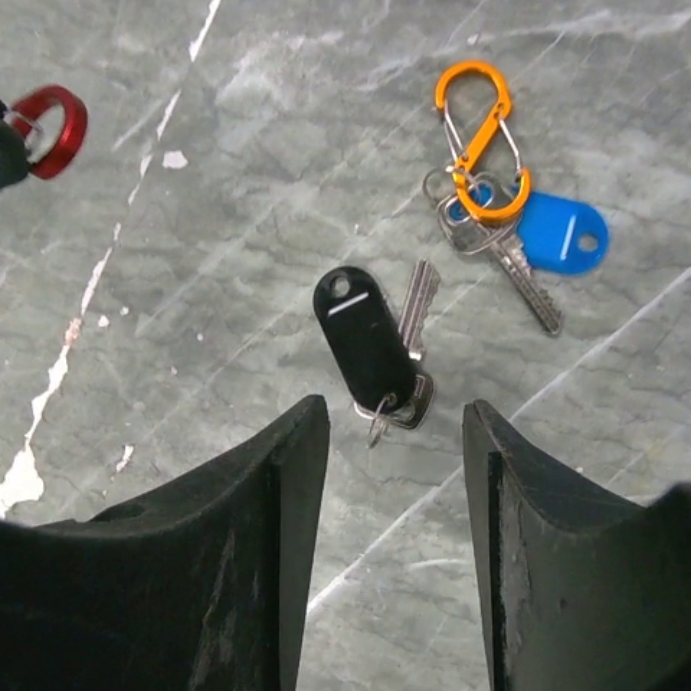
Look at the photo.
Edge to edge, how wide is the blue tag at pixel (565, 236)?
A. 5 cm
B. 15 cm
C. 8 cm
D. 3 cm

D.

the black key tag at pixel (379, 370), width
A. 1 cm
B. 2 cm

B.

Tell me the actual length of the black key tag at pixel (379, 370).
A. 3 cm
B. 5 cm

B.

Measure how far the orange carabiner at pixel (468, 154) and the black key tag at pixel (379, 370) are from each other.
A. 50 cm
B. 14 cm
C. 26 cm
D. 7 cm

D.

